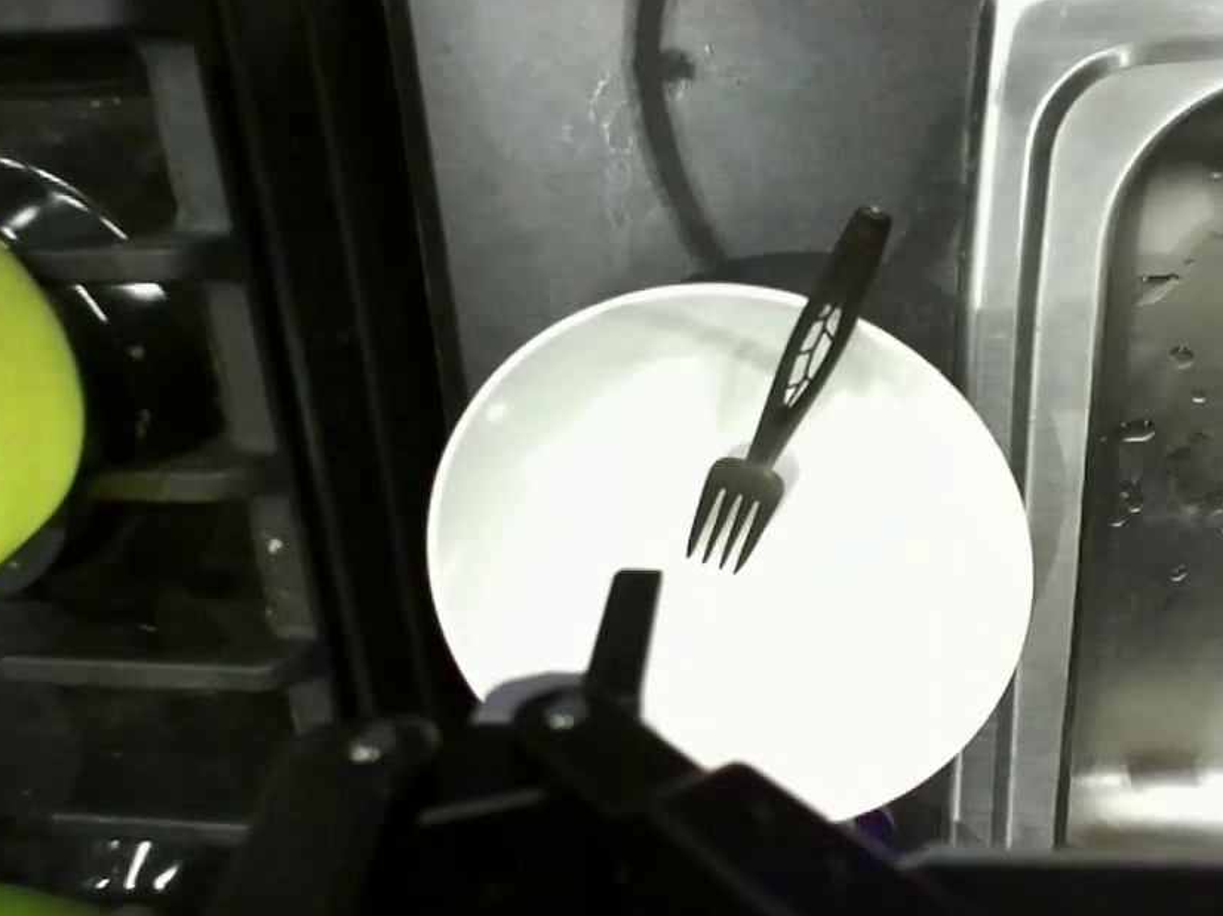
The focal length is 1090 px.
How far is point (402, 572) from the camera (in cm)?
36.7
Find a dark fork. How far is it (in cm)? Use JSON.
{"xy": [795, 377], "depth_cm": 30.2}
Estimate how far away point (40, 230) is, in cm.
33.7
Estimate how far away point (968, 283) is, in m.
0.354
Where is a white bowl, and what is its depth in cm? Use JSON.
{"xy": [899, 563], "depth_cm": 35.0}
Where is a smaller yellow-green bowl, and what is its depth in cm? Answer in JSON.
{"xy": [22, 387], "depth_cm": 25.2}
